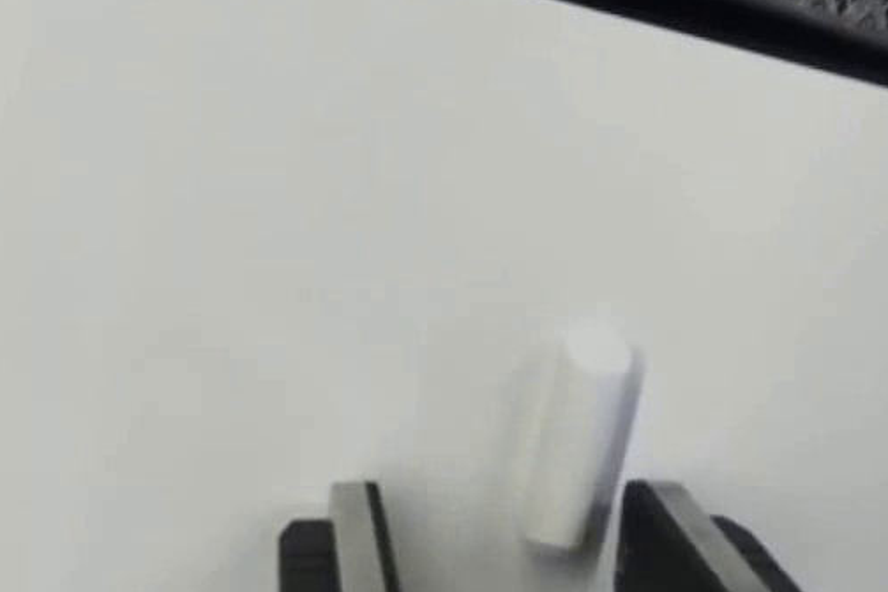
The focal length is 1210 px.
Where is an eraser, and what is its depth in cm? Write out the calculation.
Location: (588, 368)
Opposite edges: (547, 548), (601, 322)
Apparent span = sqrt((601 - 547)^2 + (548 - 322)^2) = 232 px
Real span ≈ 3.3 cm
Depth = focal length * real span / apparent span = 1210 * 3.3 / 232 = 17.2 cm
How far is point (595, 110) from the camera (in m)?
0.17
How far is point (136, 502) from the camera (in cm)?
17.1
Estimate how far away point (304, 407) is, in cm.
17.0
